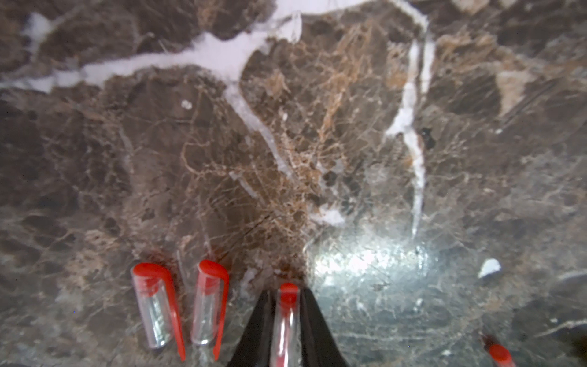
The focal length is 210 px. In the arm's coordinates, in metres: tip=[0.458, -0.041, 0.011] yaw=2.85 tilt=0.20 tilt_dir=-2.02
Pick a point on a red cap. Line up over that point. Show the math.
Red cap: at (149, 270)
Where the gripper would land: (284, 302)
Gap right in the picture ≈ -0.056 m
Gap up in the picture ≈ 0.019 m
Picture right, in the arm's axes = (cos(yaw), sin(yaw)) = (cos(2.85), sin(2.85)) = (-0.958, 0.287)
Picture up, in the arm's axes = (-sin(yaw), cos(yaw)) = (-0.287, -0.958)
Move = gap right × picture right + gap up × picture up = -0.056 × (-0.958, 0.287) + 0.019 × (-0.287, -0.958) = (0.048, -0.034) m
Target = tip + move = (0.458, -0.041) + (0.048, -0.034) = (0.506, -0.075) m
Distance to move = √(0.048² + (-0.034)²) = 0.059 m
Lined up before the move (within 0.02 m)? 0.059 ≥ 0.02, so no
